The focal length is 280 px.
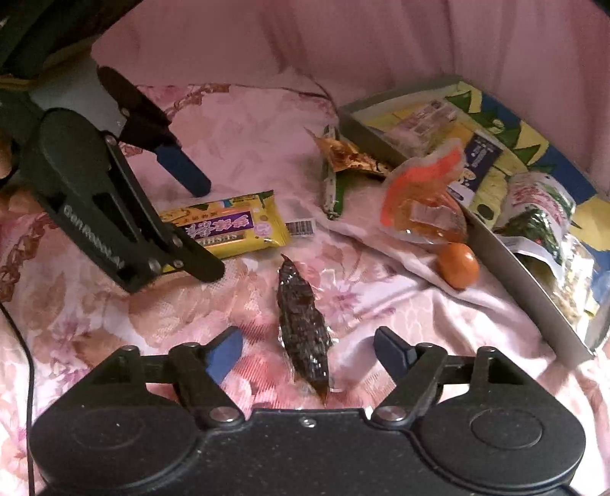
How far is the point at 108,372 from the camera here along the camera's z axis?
0.07 meters

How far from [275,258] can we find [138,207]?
0.325 feet

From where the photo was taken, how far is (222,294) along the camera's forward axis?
0.17m

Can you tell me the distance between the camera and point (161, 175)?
0.746ft

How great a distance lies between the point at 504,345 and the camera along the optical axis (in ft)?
0.54

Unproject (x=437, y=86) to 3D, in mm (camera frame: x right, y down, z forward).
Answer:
(193, -264, 335)

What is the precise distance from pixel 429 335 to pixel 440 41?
0.42 m

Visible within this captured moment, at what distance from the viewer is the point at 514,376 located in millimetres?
68

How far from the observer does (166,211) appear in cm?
18.6

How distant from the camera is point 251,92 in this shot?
0.32 meters

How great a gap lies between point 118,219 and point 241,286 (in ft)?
0.30

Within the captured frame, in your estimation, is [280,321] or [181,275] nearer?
[280,321]

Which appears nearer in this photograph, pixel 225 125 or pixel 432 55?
pixel 225 125

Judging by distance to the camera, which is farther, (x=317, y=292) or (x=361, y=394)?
(x=317, y=292)

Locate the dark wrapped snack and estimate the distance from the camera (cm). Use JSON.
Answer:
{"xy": [302, 324], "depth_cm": 14.4}

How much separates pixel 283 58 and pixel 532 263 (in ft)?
1.48

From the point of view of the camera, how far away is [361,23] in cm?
29.7

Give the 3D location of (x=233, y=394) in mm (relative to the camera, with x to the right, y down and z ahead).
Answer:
(-40, 70, 136)
